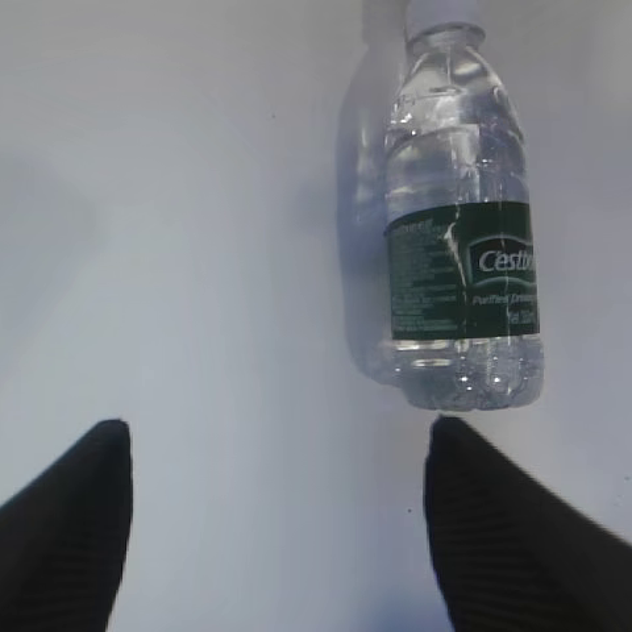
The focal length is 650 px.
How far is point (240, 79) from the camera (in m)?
0.310
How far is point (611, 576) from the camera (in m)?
0.071
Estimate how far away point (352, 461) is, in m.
0.308
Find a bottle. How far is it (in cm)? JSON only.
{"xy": [466, 341], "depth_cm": 25.7}
